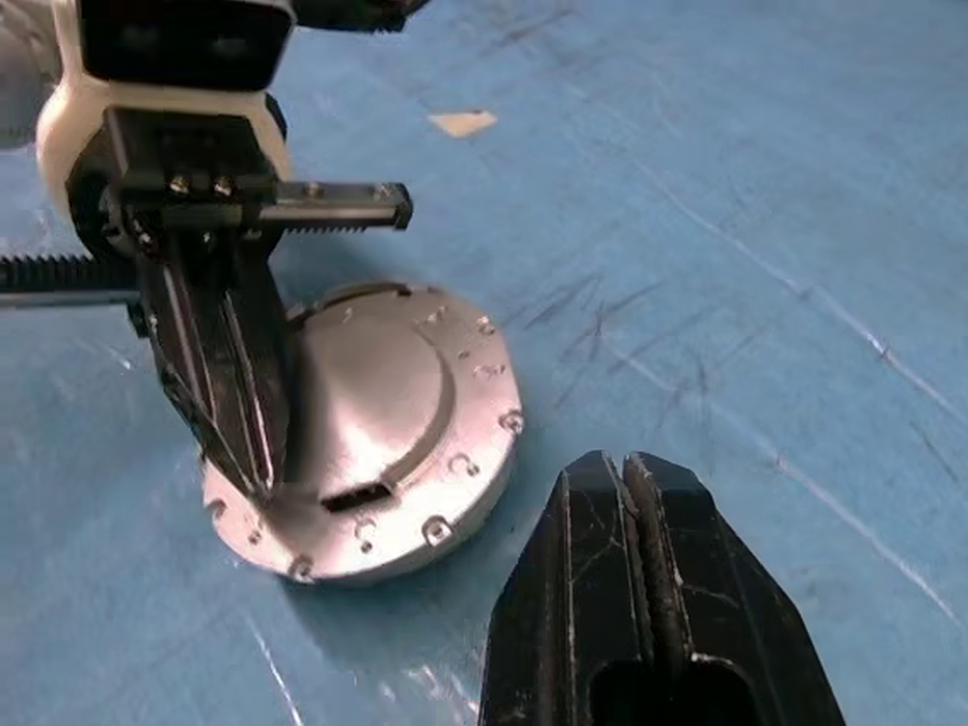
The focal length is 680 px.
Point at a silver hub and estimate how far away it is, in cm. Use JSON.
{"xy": [411, 409], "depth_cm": 18.2}
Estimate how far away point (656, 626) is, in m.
0.066
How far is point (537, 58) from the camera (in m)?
0.377
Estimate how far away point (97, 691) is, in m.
0.192
